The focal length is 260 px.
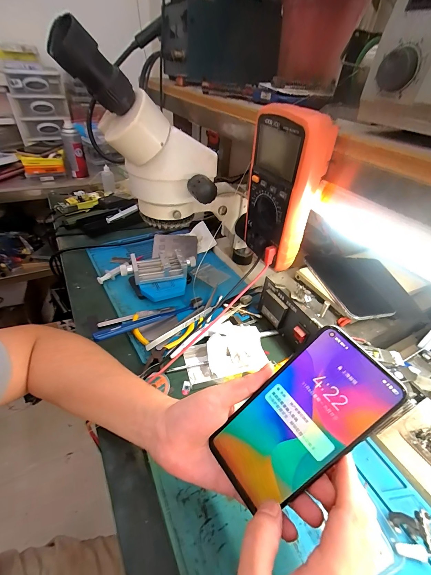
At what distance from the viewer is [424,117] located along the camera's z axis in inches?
8.70

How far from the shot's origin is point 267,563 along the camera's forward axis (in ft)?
0.55

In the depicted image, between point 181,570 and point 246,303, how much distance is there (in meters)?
0.34

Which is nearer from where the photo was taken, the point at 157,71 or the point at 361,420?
the point at 361,420

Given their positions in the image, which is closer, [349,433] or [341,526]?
[341,526]

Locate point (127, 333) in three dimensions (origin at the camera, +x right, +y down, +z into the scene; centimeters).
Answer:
(-13.8, 7.2, 41.2)

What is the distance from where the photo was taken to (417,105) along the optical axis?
0.22m

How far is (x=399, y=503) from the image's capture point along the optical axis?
27.7 centimetres

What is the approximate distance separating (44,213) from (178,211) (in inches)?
39.81

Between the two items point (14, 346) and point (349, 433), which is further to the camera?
point (14, 346)

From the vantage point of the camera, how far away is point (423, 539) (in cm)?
25.4

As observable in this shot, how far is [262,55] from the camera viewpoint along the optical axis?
683mm

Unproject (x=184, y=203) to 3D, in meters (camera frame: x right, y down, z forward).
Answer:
(-0.046, -0.124, 0.389)

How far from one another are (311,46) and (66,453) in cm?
134.2

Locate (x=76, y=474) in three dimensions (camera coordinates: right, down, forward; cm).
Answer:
(-47.9, 64.5, 90.4)

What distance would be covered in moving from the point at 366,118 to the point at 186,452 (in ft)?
1.19

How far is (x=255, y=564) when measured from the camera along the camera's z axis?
0.17 meters

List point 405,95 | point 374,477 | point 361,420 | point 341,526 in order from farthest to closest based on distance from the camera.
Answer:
point 374,477 > point 405,95 > point 361,420 > point 341,526

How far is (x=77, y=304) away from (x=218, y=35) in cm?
63.4

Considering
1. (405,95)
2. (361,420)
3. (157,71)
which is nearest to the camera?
(361,420)

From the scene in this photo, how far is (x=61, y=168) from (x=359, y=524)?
3.275 ft

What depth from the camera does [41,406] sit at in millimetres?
1046

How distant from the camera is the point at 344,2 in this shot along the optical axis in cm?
43.2
